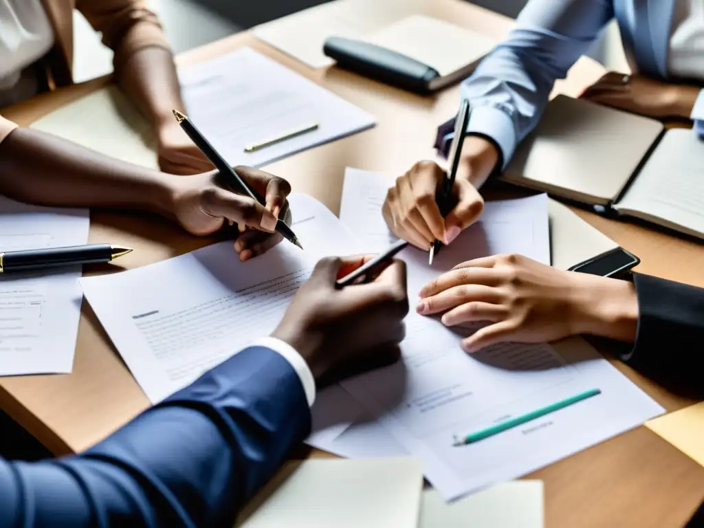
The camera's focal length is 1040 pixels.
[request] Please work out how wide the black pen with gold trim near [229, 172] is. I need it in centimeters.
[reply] ~1.1 cm
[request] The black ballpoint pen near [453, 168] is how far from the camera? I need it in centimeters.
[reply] ~89.5 cm
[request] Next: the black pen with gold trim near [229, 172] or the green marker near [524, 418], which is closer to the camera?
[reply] the green marker
